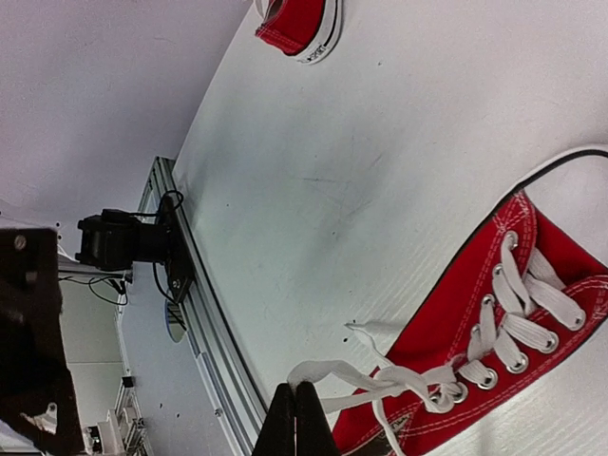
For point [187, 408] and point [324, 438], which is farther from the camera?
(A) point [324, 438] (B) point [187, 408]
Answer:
(B) point [187, 408]
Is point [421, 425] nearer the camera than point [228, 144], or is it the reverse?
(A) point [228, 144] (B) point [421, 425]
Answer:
(B) point [421, 425]
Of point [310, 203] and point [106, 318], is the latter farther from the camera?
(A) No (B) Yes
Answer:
(B) Yes
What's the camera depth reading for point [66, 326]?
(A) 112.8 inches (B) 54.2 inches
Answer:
(B) 54.2 inches
